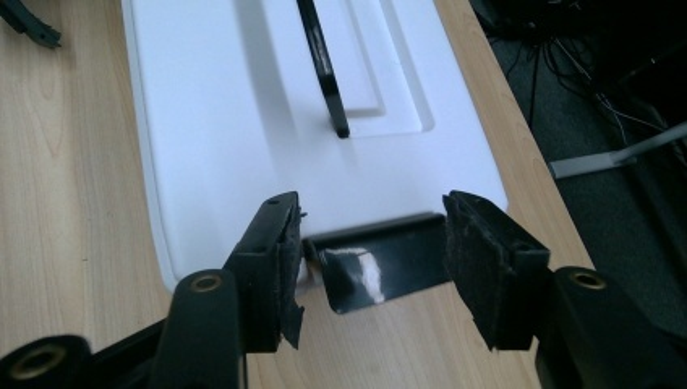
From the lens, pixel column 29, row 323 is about 22.9 cm away.
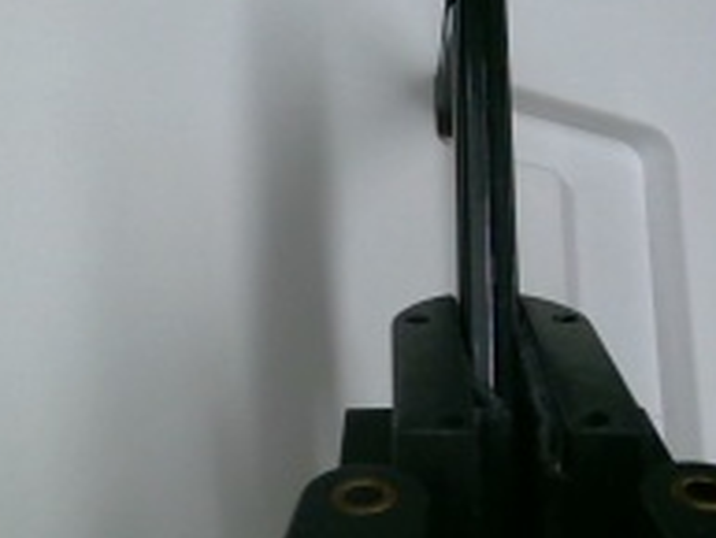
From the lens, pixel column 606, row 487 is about 7.5 cm away.
